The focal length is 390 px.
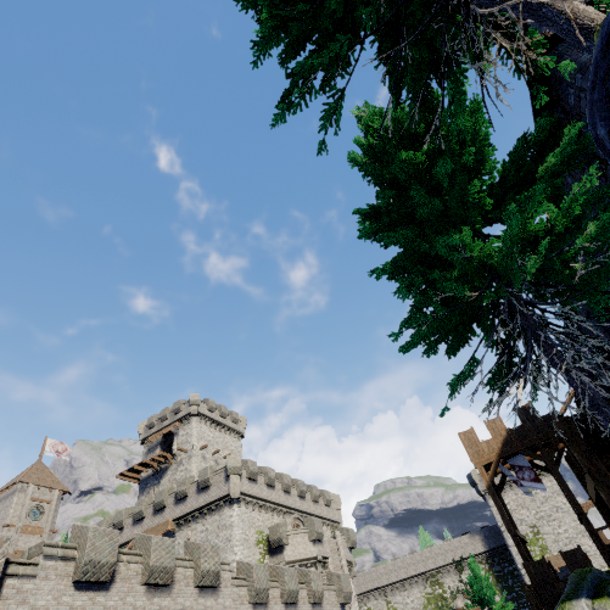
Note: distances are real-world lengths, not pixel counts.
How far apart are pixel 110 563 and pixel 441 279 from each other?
16.7 m

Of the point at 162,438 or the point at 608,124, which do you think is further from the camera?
the point at 162,438

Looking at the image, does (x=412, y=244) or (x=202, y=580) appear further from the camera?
(x=202, y=580)

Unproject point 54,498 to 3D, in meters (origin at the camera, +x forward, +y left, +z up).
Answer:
(53.42, 34.23, -26.66)

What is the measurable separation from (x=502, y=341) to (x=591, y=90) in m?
6.11

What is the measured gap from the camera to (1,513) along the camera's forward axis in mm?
50005

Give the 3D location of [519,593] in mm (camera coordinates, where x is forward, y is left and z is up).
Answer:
(46010, -27232, -36600)

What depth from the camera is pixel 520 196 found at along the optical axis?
7.81 m

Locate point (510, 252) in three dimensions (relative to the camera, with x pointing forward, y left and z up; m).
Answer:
(6.32, -3.40, 0.85)

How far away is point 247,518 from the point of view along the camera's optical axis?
1386 inches

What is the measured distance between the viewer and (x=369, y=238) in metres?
10.5

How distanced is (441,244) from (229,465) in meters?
35.7

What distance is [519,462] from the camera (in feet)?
77.4

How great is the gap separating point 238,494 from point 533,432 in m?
25.6

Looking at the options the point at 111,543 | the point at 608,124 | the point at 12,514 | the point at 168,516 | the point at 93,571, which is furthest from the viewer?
the point at 12,514

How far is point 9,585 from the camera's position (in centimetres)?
1264

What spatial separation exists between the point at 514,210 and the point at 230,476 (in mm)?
36798

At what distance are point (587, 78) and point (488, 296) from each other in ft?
14.3

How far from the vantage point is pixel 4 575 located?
12683mm

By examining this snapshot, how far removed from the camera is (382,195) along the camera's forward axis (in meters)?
8.10

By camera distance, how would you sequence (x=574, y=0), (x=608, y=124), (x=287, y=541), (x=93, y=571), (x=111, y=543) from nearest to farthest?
(x=608, y=124), (x=574, y=0), (x=93, y=571), (x=111, y=543), (x=287, y=541)

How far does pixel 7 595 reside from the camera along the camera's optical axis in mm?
12457

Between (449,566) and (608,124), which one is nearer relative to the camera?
(608,124)
